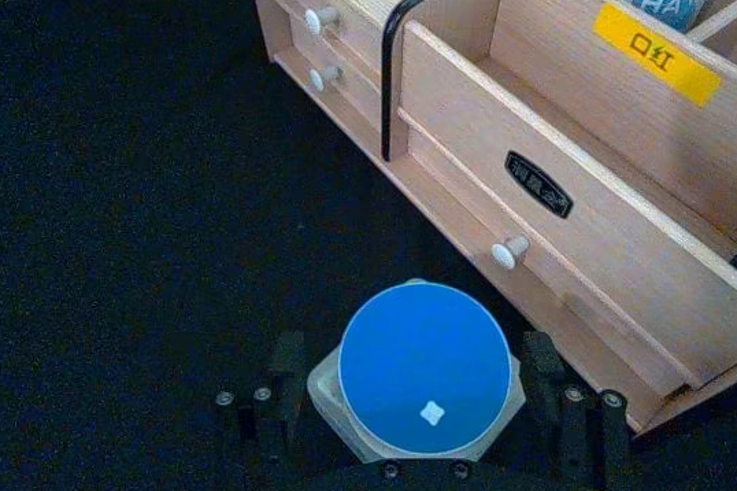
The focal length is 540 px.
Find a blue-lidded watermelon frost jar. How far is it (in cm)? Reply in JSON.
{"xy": [428, 366], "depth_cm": 16.5}
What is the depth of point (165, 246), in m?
0.25
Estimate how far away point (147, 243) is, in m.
0.25
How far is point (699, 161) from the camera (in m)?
0.20
